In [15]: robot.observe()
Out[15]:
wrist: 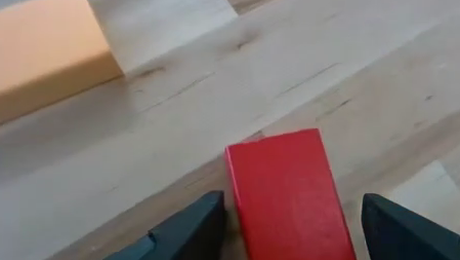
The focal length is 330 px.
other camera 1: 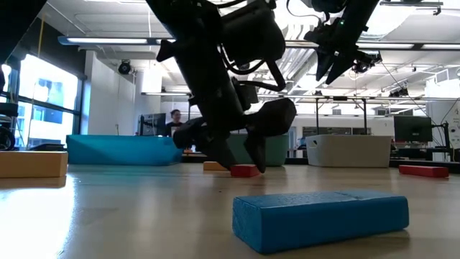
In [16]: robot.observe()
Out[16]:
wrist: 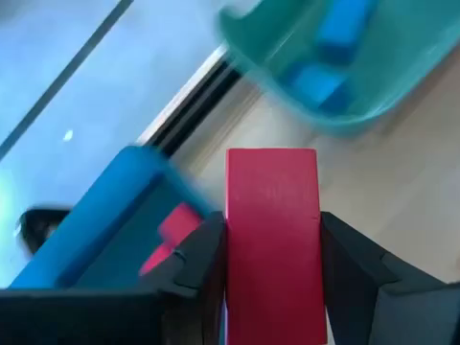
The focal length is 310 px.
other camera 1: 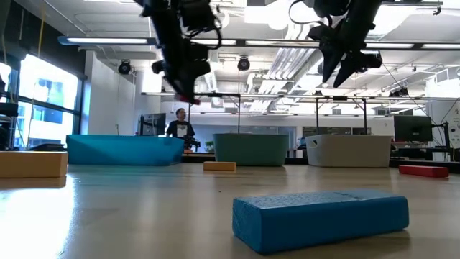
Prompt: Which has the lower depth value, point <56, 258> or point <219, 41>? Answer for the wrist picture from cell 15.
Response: Between point <56, 258> and point <219, 41>, the one closer to the camera is point <56, 258>.

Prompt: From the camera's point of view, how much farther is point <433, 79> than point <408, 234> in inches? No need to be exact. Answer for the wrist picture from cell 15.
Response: The extra depth of point <433, 79> over point <408, 234> is 2 inches.

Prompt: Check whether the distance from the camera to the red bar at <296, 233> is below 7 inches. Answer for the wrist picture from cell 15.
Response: Yes.

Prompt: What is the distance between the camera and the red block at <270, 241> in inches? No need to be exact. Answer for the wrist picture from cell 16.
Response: The camera is separated from the red block at <270, 241> by 4 inches.

